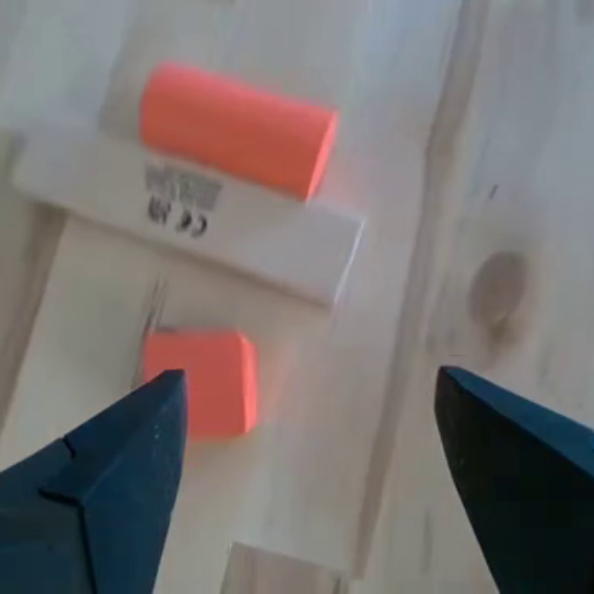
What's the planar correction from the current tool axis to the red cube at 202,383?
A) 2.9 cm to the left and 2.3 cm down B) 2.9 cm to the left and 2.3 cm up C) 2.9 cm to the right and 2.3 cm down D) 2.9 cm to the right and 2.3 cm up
A) 2.9 cm to the left and 2.3 cm down
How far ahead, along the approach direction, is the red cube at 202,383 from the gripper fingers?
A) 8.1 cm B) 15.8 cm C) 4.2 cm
C) 4.2 cm
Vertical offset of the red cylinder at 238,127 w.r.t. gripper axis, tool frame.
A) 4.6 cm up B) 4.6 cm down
A) 4.6 cm up
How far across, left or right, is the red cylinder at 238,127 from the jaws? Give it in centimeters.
2.0 cm to the left
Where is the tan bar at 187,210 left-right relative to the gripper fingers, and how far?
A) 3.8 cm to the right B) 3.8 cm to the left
B) 3.8 cm to the left
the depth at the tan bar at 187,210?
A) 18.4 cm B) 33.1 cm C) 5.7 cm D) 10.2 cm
A) 18.4 cm
